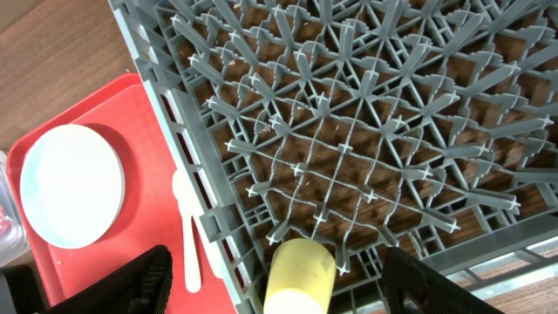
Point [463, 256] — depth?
I'd estimate 11.4 in.

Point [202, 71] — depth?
I'd estimate 13.1 in.

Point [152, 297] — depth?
I'd estimate 3.2 in.

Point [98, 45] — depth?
I'd estimate 17.6 in.

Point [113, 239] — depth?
I'd estimate 16.7 in.

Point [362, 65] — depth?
I'd estimate 13.7 in.

